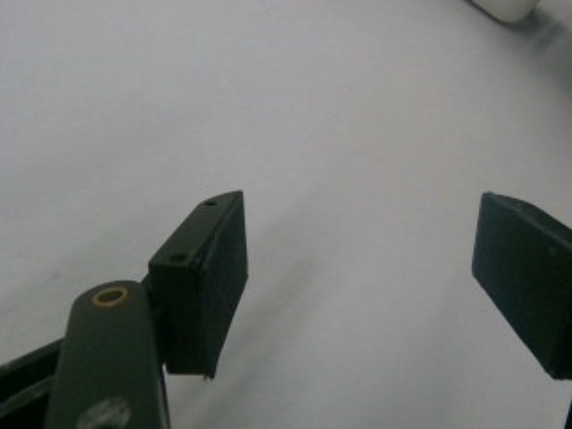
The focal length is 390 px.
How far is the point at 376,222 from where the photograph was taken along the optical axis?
18.3 cm

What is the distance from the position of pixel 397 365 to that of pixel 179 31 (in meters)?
0.200

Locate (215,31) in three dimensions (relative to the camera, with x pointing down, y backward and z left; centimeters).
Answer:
(-10.3, -22.2, 3.9)

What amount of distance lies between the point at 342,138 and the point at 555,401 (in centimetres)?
15.7

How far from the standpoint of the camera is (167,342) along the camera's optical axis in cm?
7.4

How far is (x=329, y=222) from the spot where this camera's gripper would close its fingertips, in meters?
0.067

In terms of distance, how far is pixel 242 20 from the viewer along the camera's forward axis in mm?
232

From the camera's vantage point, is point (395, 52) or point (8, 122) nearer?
point (8, 122)

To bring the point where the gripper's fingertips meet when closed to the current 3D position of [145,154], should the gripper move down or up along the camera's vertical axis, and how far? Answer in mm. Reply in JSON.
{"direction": "up", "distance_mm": 28}

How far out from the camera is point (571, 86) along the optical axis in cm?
28.8

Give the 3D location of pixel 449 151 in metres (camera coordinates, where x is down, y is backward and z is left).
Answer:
(-0.037, -0.218, -0.095)

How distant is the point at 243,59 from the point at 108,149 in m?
0.090

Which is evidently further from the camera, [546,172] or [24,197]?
[546,172]

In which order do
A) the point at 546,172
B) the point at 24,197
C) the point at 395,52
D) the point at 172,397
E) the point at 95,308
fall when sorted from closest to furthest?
the point at 95,308, the point at 172,397, the point at 24,197, the point at 546,172, the point at 395,52

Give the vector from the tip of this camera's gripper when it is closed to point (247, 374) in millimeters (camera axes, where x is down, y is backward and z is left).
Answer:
(55, -29, 34)

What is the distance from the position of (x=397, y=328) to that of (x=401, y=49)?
190mm

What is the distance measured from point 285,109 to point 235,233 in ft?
0.407

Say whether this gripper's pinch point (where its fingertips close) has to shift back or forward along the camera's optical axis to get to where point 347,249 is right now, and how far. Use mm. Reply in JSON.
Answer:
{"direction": "forward", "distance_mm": 62}

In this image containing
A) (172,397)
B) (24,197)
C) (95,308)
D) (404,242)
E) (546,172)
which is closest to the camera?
(95,308)

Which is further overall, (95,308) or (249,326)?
(249,326)

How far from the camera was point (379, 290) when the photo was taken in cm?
16.6

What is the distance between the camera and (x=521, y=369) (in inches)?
6.37

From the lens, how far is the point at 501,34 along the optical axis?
0.980 feet

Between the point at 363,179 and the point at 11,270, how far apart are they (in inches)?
5.80

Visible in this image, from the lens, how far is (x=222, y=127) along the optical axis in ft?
0.622

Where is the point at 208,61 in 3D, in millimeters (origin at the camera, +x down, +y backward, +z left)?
(-81, -209, 40)

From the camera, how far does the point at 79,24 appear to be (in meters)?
0.201
